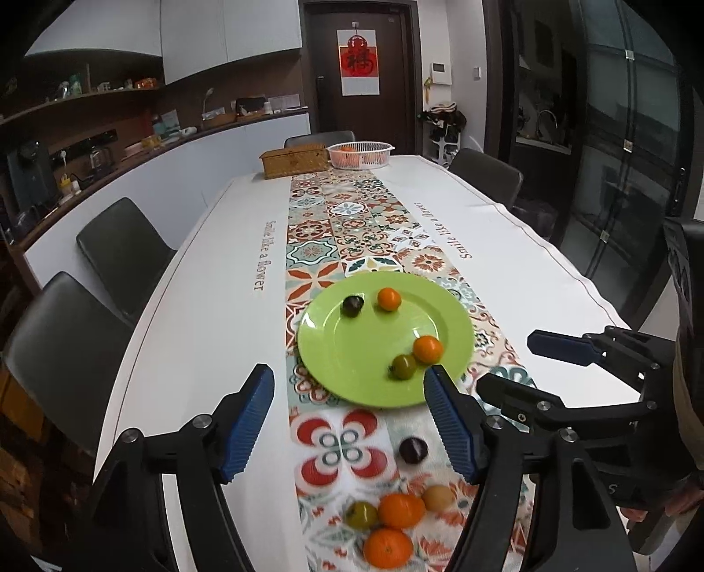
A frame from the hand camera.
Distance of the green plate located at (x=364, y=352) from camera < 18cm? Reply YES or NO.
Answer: NO.
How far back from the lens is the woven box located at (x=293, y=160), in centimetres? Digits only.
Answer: 92.4
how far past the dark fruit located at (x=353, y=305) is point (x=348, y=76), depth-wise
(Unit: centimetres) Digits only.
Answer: 136.8
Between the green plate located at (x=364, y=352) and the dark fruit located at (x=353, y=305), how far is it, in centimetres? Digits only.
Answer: 6.7
